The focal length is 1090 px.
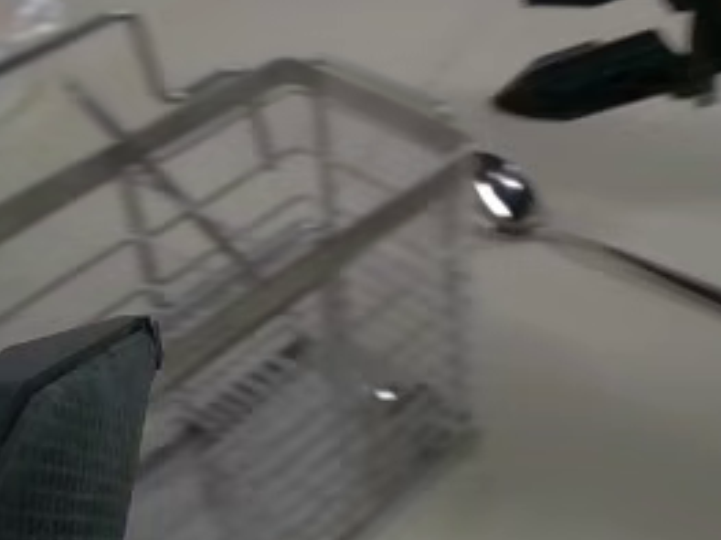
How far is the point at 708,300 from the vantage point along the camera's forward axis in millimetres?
436

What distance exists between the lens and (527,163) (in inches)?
20.55

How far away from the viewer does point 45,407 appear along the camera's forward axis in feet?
0.255

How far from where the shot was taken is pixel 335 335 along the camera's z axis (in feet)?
1.160

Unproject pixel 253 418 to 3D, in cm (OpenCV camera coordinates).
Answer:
(-3.4, 4.7, 34.8)

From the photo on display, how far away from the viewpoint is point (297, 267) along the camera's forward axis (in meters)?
0.272

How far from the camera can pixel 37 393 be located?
7.8cm

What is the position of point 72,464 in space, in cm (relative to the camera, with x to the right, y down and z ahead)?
(-2.1, 1.4, 8.1)

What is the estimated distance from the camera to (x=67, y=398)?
8.2 cm

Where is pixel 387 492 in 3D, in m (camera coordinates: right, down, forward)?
(0.010, 0.077, 0.375)

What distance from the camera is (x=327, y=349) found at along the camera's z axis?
0.355 m

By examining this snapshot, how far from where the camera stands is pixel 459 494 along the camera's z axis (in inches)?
14.77
